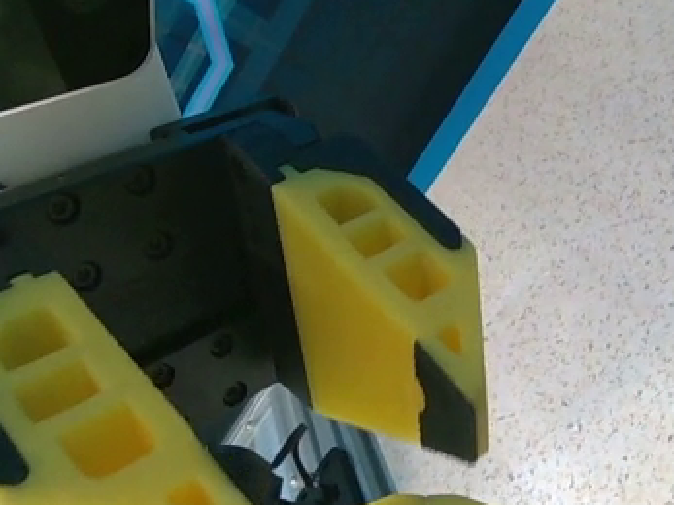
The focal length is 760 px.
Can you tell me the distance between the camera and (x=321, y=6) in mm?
708

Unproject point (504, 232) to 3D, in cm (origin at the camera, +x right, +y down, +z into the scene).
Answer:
(12.9, -1.6, 57.6)

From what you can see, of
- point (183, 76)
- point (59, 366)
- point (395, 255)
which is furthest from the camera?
point (183, 76)

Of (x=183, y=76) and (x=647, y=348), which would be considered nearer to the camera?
(x=647, y=348)

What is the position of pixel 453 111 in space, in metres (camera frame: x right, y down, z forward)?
(0.119, -0.143, 0.764)

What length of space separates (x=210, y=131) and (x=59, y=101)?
0.107 ft

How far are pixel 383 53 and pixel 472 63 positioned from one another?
94 mm

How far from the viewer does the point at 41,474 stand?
0.347 feet

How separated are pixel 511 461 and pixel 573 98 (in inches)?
11.10

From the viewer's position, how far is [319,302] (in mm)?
153

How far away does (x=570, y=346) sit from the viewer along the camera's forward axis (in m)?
0.46

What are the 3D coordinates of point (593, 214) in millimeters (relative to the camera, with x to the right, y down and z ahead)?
(171, -25, 493)

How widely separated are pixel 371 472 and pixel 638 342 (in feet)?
0.80

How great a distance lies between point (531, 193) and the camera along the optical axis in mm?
566

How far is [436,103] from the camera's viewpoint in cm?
76.8

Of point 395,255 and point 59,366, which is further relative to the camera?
point 395,255

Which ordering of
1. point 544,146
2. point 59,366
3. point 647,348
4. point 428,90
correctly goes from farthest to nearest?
point 428,90 → point 544,146 → point 647,348 → point 59,366

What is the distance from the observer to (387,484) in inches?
22.17

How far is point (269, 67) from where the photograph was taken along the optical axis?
0.72m

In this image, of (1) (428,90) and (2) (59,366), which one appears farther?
(1) (428,90)

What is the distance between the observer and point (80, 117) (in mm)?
154

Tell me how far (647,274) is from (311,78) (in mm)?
410

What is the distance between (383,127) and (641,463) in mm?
470
